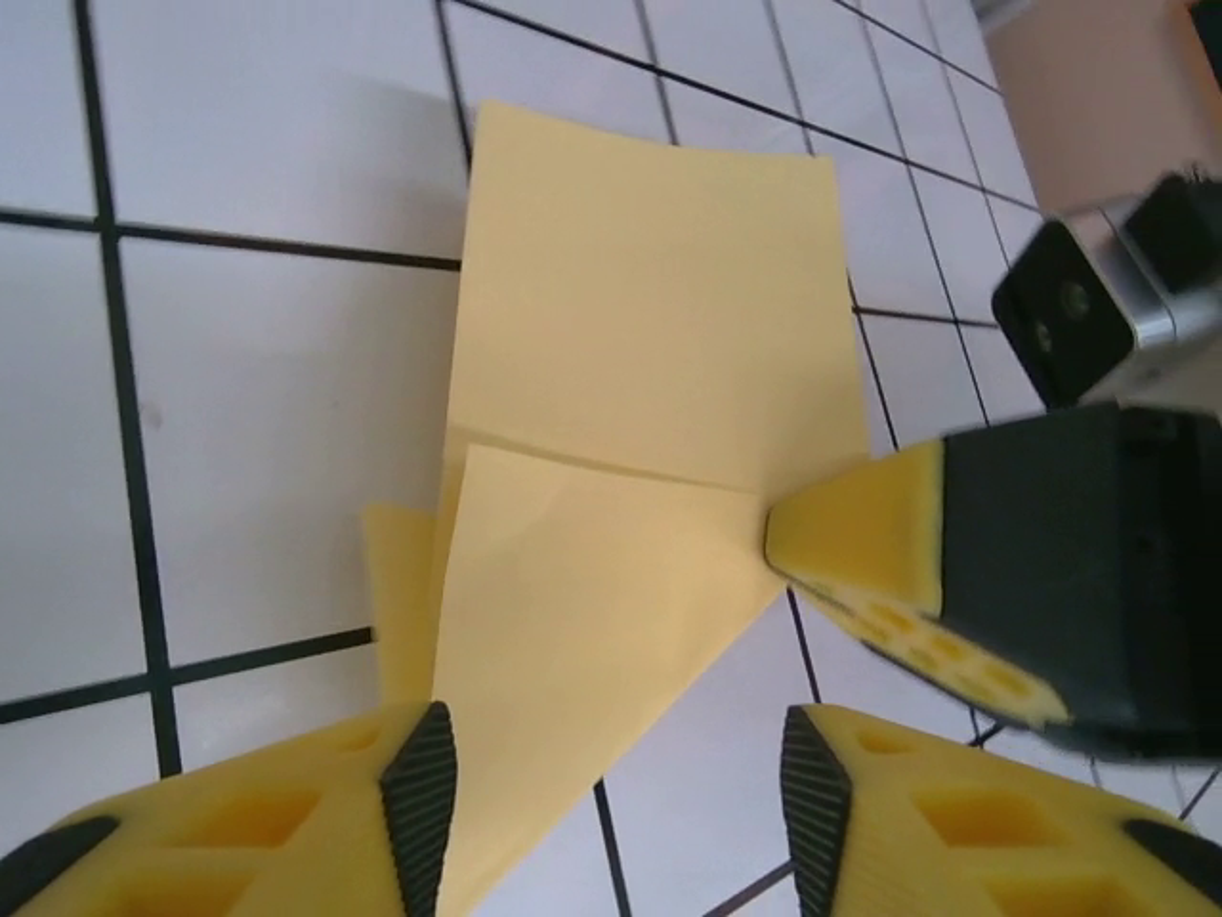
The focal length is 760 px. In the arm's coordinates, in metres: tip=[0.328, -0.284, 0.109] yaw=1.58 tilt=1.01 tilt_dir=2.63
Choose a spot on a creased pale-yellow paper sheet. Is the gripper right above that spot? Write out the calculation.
Creased pale-yellow paper sheet: at (655, 377)
Going straight down, the gripper lands at: (334, 740)
Gap right in the picture: about 0.046 m
Gap up in the picture: about 0.083 m
Picture right, in the arm's axes = (cos(yaw), sin(yaw)) = (cos(1.58), sin(1.58)) = (-0.009, 1.000)
Picture up, in the arm's axes = (-sin(yaw), cos(yaw)) = (-1.000, -0.009)
Move = gap right * picture right + gap up * picture up = 0.046 * (-0.009, 1.000) + 0.083 * (-1.000, -0.009) = (-0.083, 0.045) m
Target = tip + move = (0.328, -0.284) + (-0.083, 0.045) = (0.245, -0.239) m
Length of the move = sqrt((-0.083)^2 + 0.045^2) = 0.094 m
Lined up (within 0.02 m)? 0.094 >= 0.02, so no
